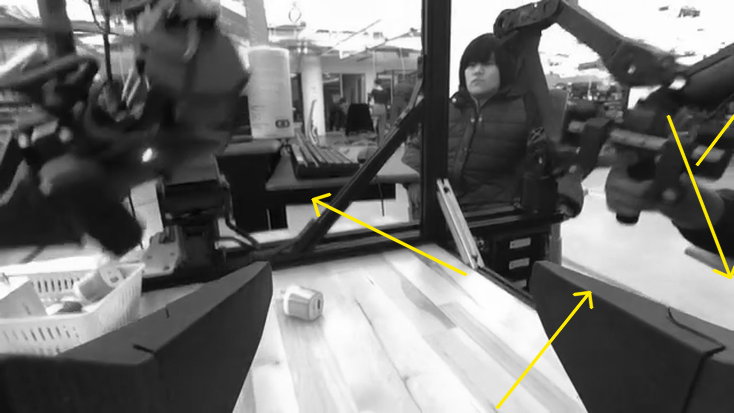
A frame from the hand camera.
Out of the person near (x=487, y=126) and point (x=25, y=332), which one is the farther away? The person near (x=487, y=126)
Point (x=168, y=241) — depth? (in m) Around 0.575m
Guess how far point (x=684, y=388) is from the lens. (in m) Around 0.061m
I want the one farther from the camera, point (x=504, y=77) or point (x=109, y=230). Point (x=504, y=77)
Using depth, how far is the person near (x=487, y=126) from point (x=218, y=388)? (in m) Around 1.330m
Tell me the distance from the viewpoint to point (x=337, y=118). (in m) Around 3.759m
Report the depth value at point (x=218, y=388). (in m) Around 0.077m
